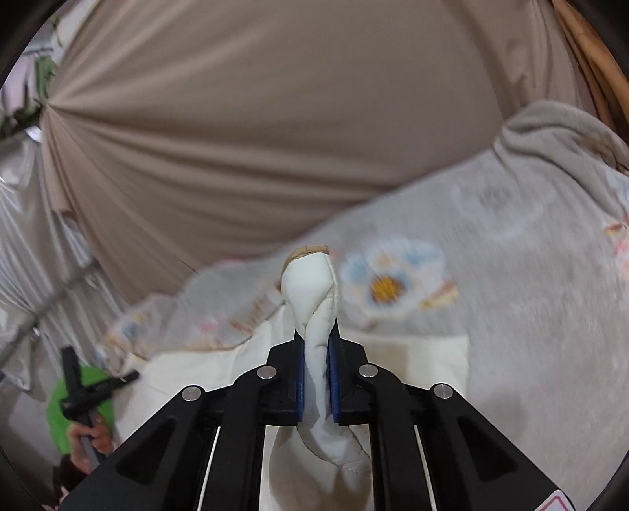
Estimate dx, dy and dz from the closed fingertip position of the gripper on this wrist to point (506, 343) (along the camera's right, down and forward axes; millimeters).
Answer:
(198, 48, 56)

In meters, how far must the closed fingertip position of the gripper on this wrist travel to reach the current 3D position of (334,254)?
0.350

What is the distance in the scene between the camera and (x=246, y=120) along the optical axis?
42.0 cm

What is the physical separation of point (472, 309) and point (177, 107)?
25.82 inches

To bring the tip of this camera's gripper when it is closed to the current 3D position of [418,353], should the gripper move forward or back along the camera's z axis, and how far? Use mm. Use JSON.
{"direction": "forward", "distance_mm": 92}

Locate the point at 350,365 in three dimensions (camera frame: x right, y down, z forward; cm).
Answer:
(1.2, 3.7, 8.3)

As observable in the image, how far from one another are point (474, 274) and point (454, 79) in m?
0.399

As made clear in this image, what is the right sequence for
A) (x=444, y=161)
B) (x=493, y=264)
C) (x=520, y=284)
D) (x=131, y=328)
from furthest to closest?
1. (x=131, y=328)
2. (x=444, y=161)
3. (x=493, y=264)
4. (x=520, y=284)

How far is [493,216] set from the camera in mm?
307

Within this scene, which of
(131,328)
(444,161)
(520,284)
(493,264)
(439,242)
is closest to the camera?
(520,284)

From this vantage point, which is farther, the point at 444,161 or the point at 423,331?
the point at 444,161

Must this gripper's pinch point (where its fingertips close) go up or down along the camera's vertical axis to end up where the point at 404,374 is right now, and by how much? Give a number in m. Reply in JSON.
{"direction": "down", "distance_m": 0.070}

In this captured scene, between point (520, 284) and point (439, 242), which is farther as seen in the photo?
point (439, 242)

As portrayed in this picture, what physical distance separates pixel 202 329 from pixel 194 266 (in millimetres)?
253

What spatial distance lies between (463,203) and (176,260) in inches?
32.95

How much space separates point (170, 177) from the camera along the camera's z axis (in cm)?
51.9

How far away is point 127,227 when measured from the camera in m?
0.645

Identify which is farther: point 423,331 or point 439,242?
point 439,242

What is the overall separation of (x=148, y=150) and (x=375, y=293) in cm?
63.3

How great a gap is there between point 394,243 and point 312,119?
11.32 inches

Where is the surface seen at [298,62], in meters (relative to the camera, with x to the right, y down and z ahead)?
(-0.034, -0.377, 0.341)

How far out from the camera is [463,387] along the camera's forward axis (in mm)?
178

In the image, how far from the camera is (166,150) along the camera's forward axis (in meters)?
0.466

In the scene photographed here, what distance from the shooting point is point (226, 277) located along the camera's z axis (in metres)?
0.680

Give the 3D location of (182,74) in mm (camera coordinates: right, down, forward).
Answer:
(-285, -404, 340)

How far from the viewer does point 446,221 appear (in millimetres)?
370

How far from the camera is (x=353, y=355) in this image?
88 millimetres
